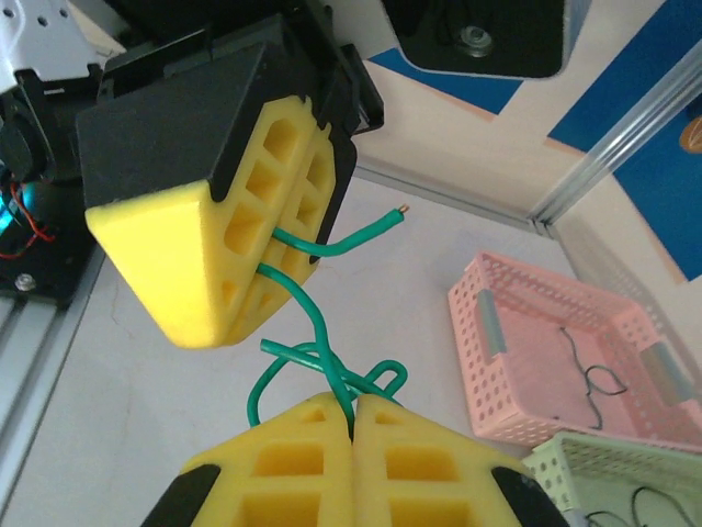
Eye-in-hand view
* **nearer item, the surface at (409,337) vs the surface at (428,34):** the surface at (428,34)
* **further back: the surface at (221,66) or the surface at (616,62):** the surface at (616,62)
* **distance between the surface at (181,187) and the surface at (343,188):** 6 centimeters
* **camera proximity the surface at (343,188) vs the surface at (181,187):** the surface at (181,187)
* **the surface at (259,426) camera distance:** 8 centimeters
